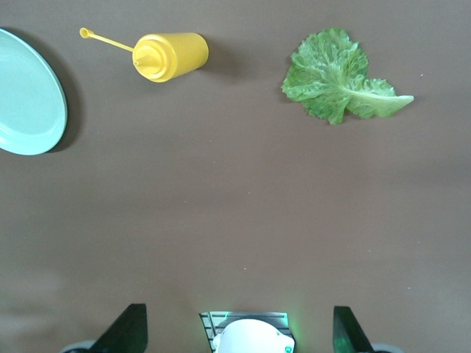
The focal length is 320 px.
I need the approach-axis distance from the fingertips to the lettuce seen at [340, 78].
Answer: 28.7 centimeters
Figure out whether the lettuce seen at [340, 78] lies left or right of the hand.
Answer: right
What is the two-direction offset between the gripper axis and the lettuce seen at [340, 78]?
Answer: right by 11.7 centimeters, up by 19.0 centimeters
